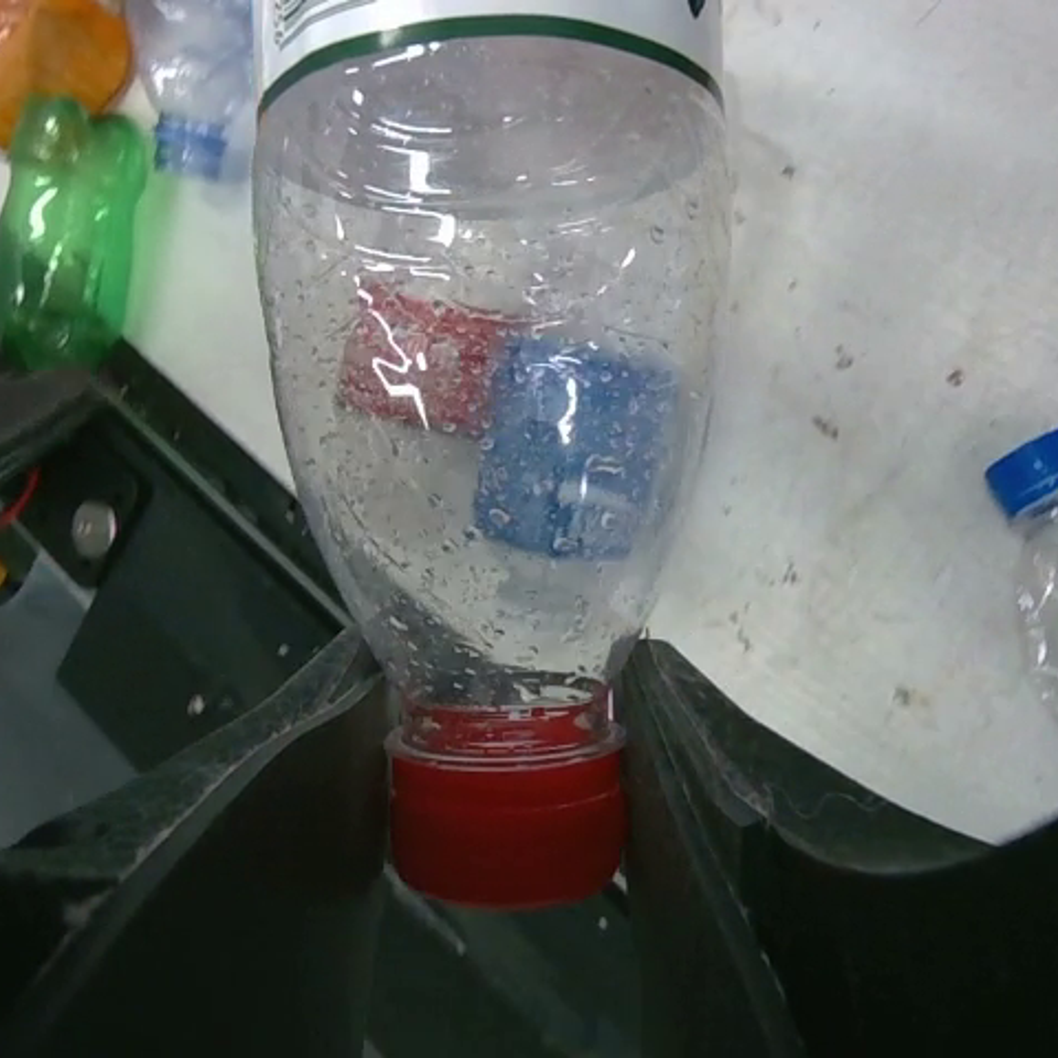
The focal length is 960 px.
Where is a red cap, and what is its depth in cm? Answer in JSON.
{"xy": [508, 832], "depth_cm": 10.7}
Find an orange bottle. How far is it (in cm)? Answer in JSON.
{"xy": [27, 49], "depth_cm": 43.6}
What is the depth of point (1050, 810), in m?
0.306
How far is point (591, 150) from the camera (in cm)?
11.1
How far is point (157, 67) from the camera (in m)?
0.414
